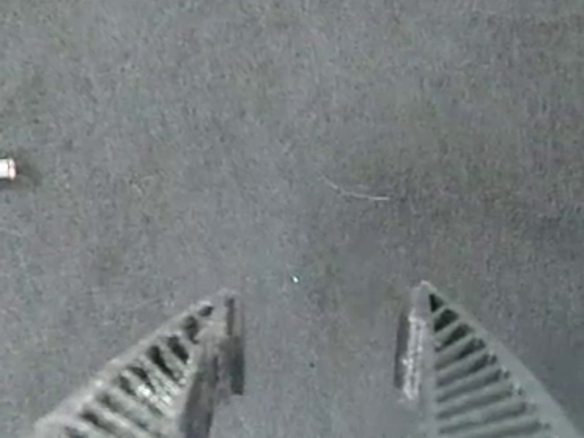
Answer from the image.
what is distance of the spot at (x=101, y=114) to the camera about 16.9 cm
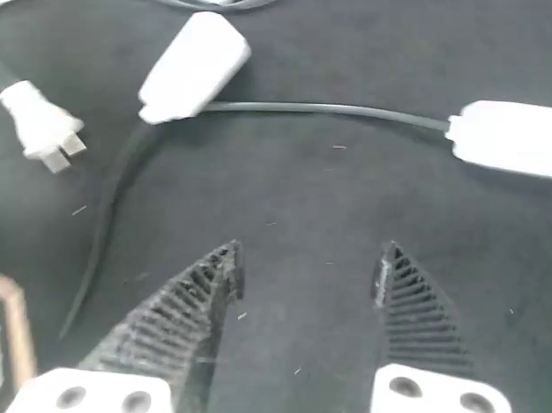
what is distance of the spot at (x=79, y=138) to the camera about 21.4 cm
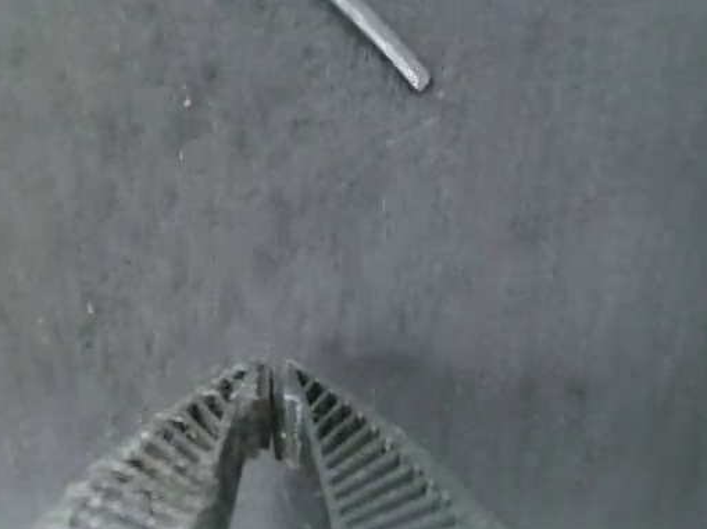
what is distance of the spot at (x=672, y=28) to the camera about 14.5 cm
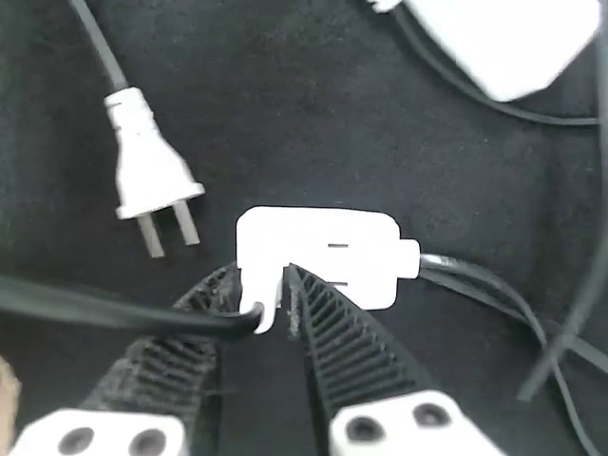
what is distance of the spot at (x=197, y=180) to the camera about 13.8 cm
